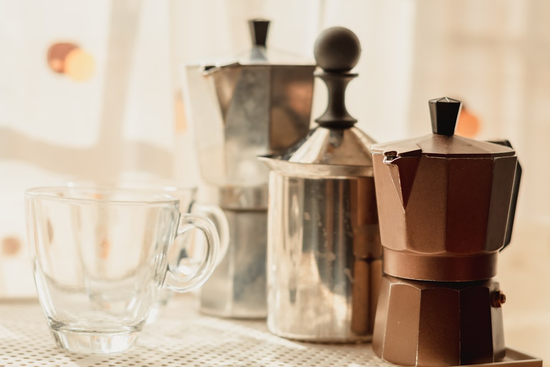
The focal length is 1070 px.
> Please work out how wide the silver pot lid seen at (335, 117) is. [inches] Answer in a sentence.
The silver pot lid seen at (335, 117) is approximately 2.8 in in width.
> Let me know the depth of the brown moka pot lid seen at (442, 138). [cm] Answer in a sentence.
The depth of the brown moka pot lid seen at (442, 138) is 62.3 cm.
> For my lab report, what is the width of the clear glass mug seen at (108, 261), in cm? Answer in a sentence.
From the image, the width of the clear glass mug seen at (108, 261) is estimated at 10.9 cm.
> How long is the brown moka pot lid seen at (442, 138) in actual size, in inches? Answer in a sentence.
Measured end to end, the brown moka pot lid seen at (442, 138) is approximately 3.2 in.
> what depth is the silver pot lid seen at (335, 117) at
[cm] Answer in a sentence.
The silver pot lid seen at (335, 117) sits 68.6 cm from the camera.
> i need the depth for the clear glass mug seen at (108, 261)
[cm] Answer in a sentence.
The z-distance from the camera to the clear glass mug seen at (108, 261) is 63.0 cm.
